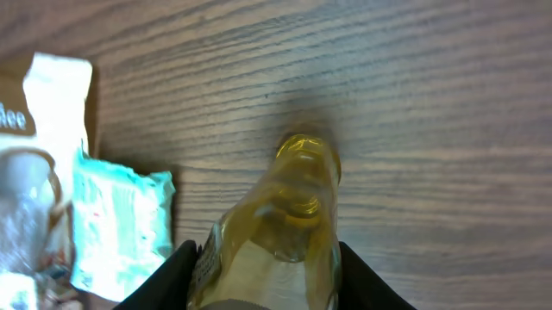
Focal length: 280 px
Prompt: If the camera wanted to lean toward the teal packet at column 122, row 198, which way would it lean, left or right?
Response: left

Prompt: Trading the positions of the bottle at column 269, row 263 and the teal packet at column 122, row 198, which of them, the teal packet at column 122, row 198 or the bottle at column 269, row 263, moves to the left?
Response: the bottle

